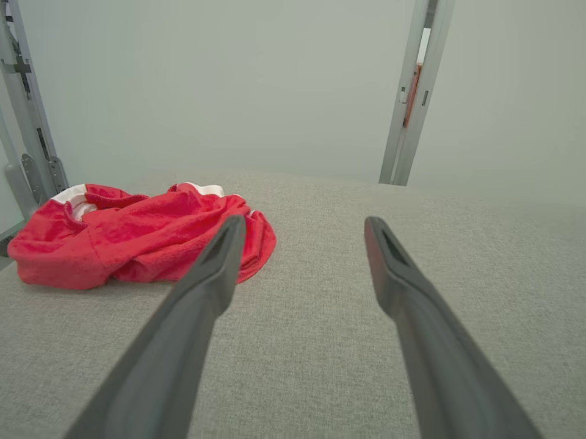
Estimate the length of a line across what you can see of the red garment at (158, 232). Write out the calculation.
Actual size ~ 26.2 cm
Endpoints: (12, 239), (271, 228)
Size in the image = sqrt((271 - 12)**2 + (239 - 228)**2) = 259 px
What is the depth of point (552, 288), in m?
0.297
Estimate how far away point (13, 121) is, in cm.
81.2
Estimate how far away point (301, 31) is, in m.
0.705
